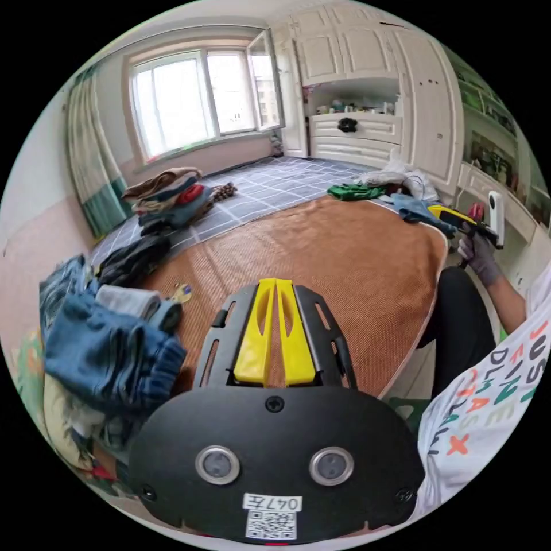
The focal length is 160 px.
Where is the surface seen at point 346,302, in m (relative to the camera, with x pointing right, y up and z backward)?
(0.193, -0.062, -0.426)

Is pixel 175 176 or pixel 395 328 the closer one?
pixel 395 328

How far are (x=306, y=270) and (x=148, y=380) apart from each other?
0.516 m

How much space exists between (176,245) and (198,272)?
31.3cm

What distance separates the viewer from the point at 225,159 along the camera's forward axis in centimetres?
217.8

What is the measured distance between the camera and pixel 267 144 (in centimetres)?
236.8

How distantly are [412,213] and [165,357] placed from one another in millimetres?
1297

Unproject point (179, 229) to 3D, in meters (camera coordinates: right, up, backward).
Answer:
(-0.609, 0.316, -0.868)

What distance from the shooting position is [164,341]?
0.275 metres

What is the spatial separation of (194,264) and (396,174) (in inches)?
66.70

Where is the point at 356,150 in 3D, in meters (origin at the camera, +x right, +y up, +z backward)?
(0.975, 1.594, -1.459)

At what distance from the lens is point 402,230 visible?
676 mm

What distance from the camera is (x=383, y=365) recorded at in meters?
0.300

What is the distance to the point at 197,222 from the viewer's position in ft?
2.981

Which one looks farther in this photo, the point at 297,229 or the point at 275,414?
the point at 297,229

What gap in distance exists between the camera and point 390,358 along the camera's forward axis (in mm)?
309

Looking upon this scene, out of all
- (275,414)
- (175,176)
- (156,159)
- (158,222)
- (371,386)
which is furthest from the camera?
(156,159)

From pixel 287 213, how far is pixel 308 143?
2.019 meters

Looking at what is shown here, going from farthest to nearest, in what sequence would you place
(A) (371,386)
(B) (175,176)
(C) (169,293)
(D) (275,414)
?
(B) (175,176) > (C) (169,293) > (A) (371,386) > (D) (275,414)

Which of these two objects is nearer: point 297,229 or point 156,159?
point 297,229

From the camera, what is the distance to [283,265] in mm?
558

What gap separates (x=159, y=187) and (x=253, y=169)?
6.216ft

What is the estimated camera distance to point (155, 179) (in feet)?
2.222
